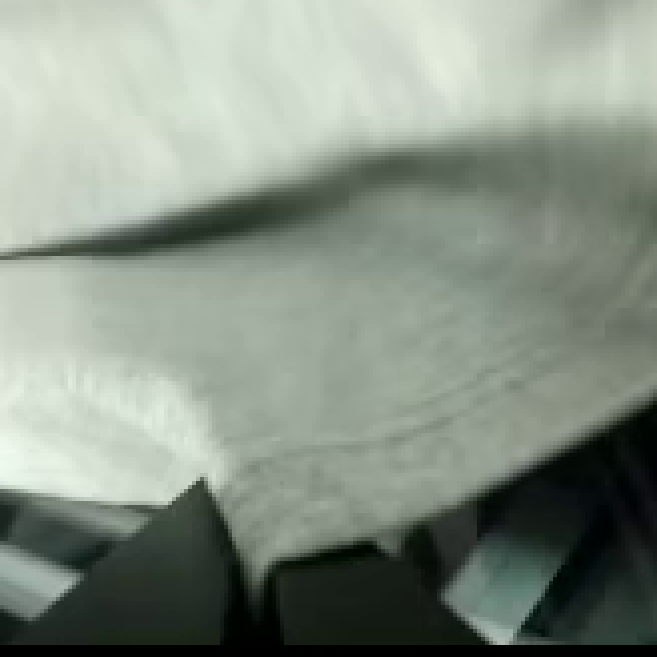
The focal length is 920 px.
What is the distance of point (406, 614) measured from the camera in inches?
4.11

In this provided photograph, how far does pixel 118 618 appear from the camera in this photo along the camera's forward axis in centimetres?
9.8

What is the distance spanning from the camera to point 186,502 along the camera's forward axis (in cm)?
13.8

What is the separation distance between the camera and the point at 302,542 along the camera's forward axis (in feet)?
0.41

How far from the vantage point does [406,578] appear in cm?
11.6

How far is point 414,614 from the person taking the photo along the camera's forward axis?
4.12 inches

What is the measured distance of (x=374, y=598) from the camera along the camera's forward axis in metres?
0.11
